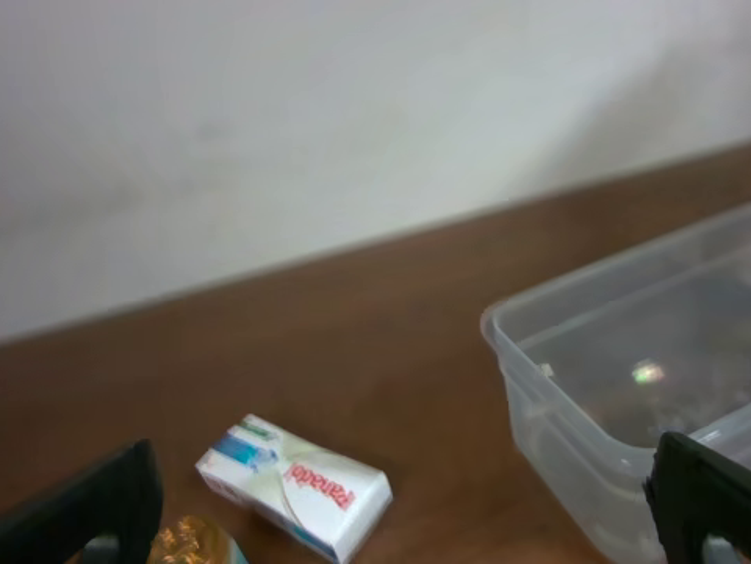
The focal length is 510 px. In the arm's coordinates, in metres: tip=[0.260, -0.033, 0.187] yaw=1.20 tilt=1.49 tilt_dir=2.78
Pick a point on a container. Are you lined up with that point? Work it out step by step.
Container: pixel (664, 342)
Where the gripper would land if it went straight down: below the image
Gap right in the image ≈ 0.161 m
Gap up in the image ≈ 0.234 m
Image right, in the arm's axes = (cos(yaw), sin(yaw)) = (cos(1.20), sin(1.20)) = (0.362, 0.932)
Image up, in the arm's axes = (-sin(yaw), cos(yaw)) = (-0.932, 0.362)
Move = gap right × image right + gap up × image up = 0.161 × (0.362, 0.932) + 0.234 × (-0.932, 0.362) = (-0.160, 0.235) m
New position = tip + move = (0.260, -0.033) + (-0.160, 0.235) = (0.100, 0.202) m
Distance to move = √((-0.160)² + 0.235²) = 0.284 m
Lined up (within 0.02 m)? 0.284 ≥ 0.02, so no
